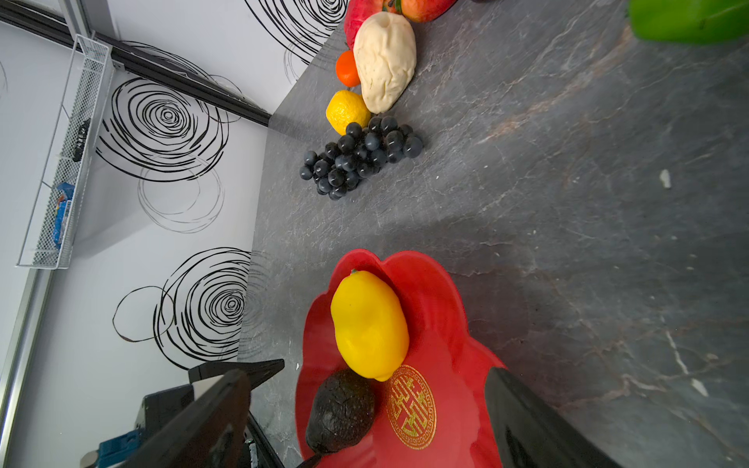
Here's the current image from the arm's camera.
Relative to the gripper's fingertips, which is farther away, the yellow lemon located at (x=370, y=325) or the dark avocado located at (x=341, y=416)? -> dark avocado
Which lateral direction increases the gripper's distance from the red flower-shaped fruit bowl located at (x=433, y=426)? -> left
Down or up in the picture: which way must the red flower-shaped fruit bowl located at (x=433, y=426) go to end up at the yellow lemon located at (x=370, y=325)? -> up
